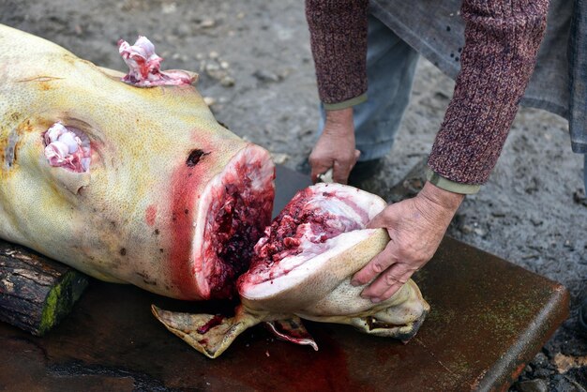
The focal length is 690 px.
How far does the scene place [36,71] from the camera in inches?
95.8

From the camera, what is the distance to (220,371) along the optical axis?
2234 millimetres

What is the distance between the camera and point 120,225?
224cm

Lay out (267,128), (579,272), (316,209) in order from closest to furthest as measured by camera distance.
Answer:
(316,209)
(579,272)
(267,128)

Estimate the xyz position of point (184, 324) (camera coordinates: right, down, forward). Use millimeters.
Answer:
(-367, 430, 2332)

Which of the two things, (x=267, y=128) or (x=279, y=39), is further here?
(x=279, y=39)

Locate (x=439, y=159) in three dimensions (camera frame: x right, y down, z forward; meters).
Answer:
(0.42, -0.10, 2.00)

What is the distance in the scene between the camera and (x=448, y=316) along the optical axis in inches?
95.4

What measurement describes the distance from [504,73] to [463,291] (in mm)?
940

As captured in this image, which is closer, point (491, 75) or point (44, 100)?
point (491, 75)

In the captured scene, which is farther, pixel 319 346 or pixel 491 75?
pixel 319 346

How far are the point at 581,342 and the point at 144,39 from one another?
6.86ft

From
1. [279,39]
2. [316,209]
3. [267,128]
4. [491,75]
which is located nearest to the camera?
[491,75]

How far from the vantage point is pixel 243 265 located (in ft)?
7.77

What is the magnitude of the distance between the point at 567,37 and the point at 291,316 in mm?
1422

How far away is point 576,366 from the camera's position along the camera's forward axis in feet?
9.01

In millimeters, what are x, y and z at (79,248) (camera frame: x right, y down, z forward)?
(-721, 175, 2336)

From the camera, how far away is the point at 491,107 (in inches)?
75.2

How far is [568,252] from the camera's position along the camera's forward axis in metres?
3.26

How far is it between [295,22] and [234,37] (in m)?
0.48

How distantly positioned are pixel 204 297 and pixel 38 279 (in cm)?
60

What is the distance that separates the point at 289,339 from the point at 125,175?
2.48 ft

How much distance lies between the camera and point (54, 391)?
219cm
